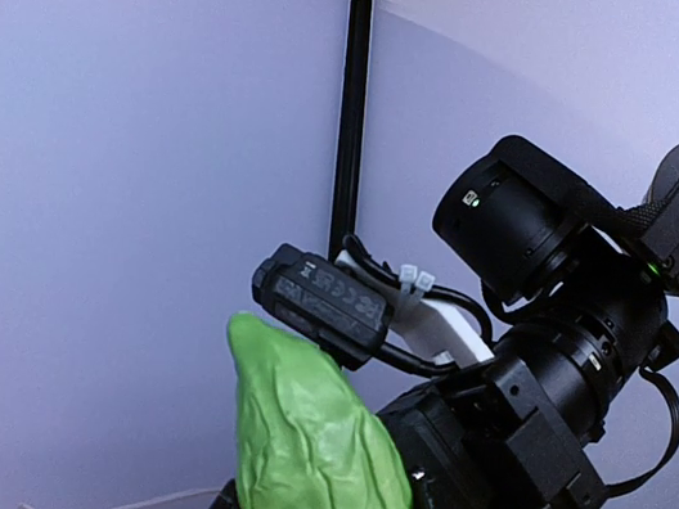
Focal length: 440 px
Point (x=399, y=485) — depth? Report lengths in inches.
3.1 inches
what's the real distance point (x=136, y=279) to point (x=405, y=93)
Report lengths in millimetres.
496 millimetres
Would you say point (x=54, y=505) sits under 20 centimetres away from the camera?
No
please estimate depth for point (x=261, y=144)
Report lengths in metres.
0.657 metres
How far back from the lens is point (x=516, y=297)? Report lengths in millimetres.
196 millimetres
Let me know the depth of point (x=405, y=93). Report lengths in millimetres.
682 millimetres
